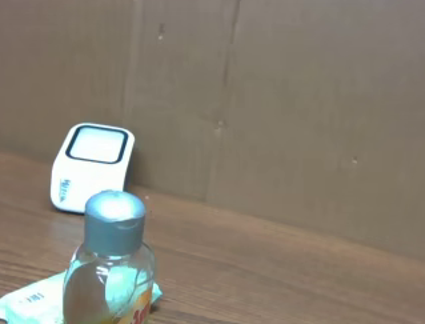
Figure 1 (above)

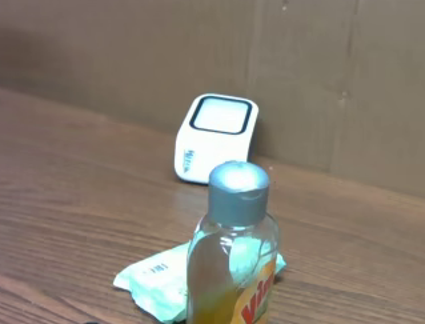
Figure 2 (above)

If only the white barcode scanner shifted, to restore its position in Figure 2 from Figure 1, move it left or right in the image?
right
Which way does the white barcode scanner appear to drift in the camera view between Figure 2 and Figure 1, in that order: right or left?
left
